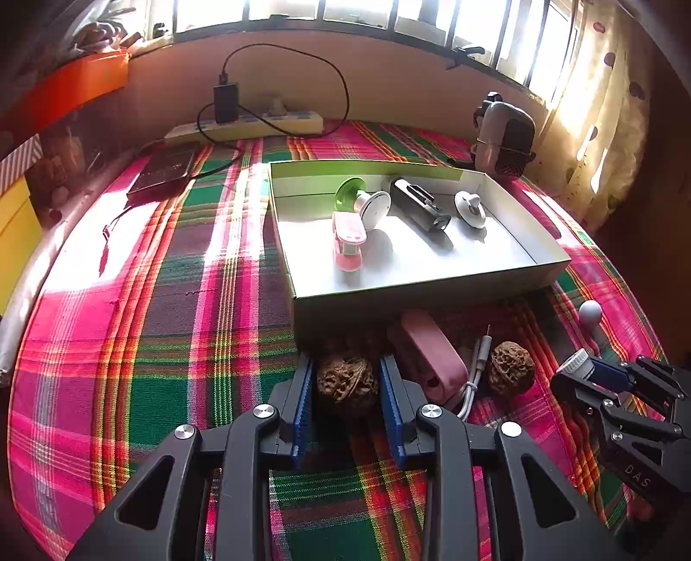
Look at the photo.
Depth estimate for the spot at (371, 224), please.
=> 0.199 metres.
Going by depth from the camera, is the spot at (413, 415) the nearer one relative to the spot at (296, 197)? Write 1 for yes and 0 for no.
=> 1
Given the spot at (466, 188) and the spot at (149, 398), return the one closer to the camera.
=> The spot at (149, 398).
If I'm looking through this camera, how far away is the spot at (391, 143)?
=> 0.385 metres.
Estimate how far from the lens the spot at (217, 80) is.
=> 0.329 metres.
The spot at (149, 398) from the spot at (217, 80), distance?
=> 0.519 metres.
